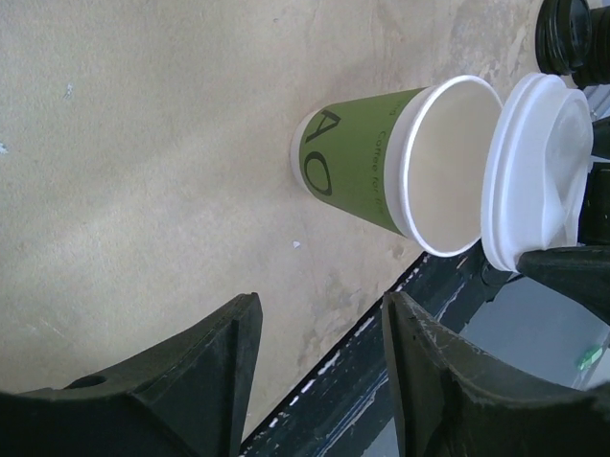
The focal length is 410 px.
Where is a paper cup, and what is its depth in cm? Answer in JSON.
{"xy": [390, 149], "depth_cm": 18.3}
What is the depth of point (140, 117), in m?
0.20
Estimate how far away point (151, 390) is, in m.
0.07
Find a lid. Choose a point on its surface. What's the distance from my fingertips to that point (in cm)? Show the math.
Where the fingertips would meet: pixel (323, 300), depth ~ 14.8 cm
Lid: pixel (537, 165), depth ~ 14.8 cm
Ahead = object depth - fingertip depth = 14.8 - 14.8 = 0.0 cm
Right of the fingertips ~ 7.7 cm
Down from the fingertips ~ -4.9 cm
Distance = sqrt(ahead**2 + right**2 + down**2) = sqrt(0.0**2 + 7.7**2 + (-4.9)**2) = 9.1 cm
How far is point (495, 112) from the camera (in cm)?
21.2
